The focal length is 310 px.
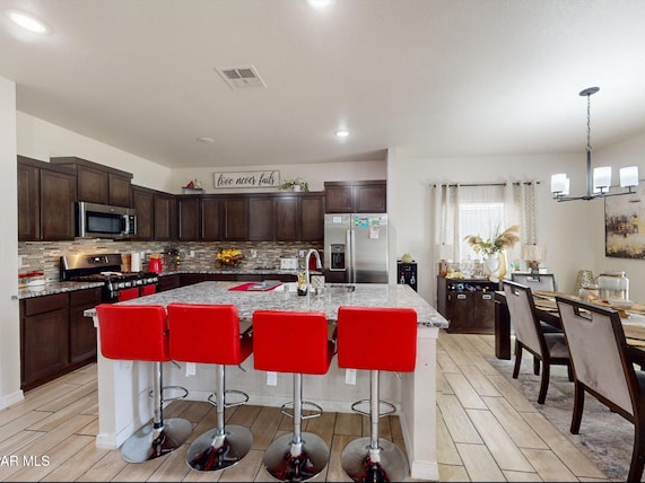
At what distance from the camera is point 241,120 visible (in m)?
3.36

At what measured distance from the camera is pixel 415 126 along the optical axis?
138 inches

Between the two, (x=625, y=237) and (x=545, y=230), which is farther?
(x=545, y=230)

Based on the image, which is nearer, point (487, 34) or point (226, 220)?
point (487, 34)

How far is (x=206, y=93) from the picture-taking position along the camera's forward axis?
2754 millimetres

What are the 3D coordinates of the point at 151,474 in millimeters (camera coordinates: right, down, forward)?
(-952, 1306, 1752)

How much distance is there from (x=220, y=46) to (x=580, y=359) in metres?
3.18

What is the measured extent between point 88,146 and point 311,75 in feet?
10.8

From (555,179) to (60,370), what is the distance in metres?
5.20

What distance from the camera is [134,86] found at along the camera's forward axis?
264cm

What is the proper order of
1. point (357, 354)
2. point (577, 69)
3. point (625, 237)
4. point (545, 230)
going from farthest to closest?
point (545, 230) → point (625, 237) → point (577, 69) → point (357, 354)

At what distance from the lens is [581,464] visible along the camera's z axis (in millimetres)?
1752

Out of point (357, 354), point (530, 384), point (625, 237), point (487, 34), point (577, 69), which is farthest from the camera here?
point (625, 237)

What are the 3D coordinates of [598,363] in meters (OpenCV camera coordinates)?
(1.67, 0.74, 1.80)

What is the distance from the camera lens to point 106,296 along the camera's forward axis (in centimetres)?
342

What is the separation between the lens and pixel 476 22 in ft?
5.95

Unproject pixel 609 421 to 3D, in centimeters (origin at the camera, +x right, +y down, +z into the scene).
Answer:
(208, 130, 216)

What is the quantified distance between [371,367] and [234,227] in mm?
3967

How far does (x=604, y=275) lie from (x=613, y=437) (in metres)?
1.26

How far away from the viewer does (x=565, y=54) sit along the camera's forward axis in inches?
83.0

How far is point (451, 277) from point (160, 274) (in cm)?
422

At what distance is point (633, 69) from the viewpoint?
2296 millimetres
